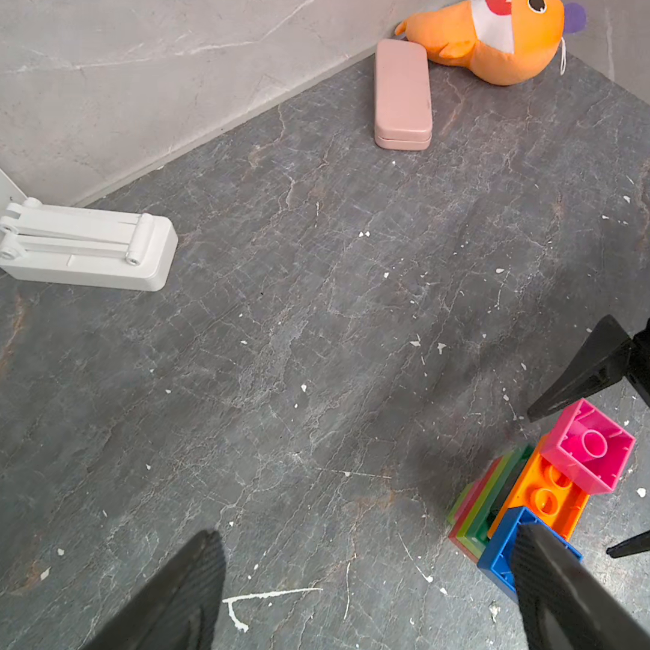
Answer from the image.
lateral correction for the pink square brick located at [589, 446]: Right
the pink square brick located at [589, 446] forward distance from tips along the approach axis: 10 centimetres
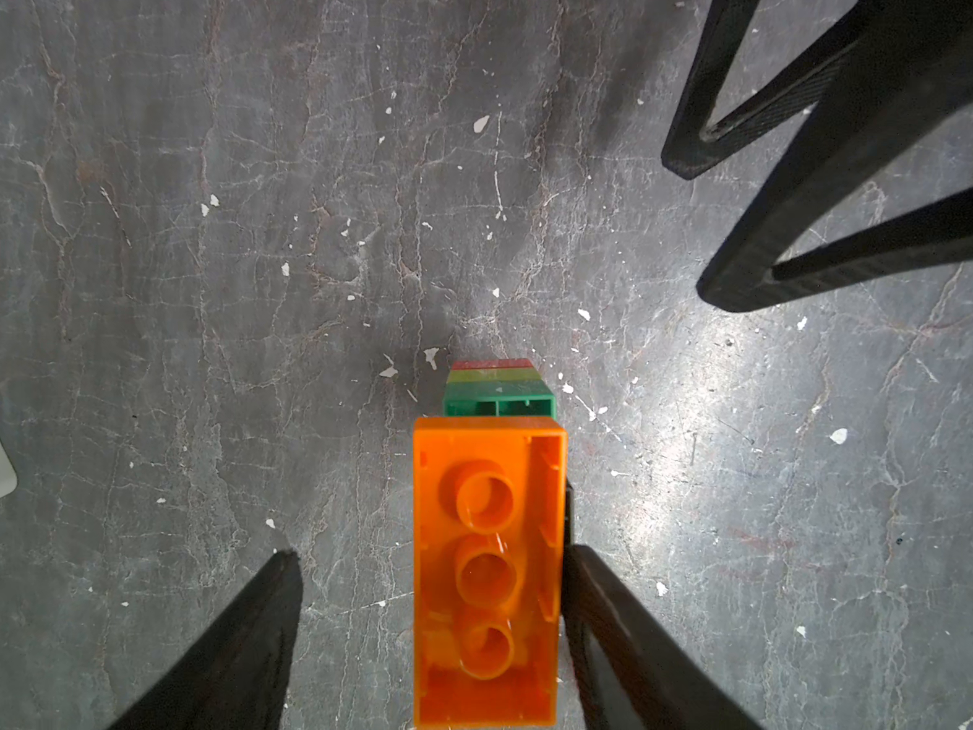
lateral correction for the orange lego brick located at [491, 465]: Right
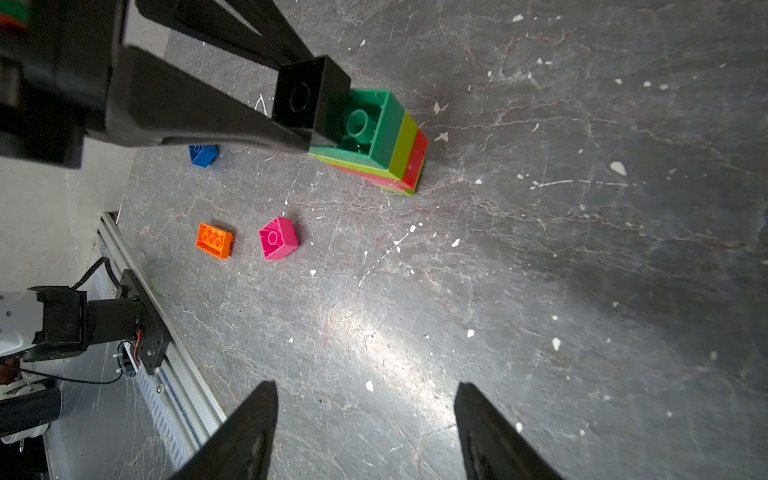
lateral correction for the pink square brick located at [278, 235]: Left
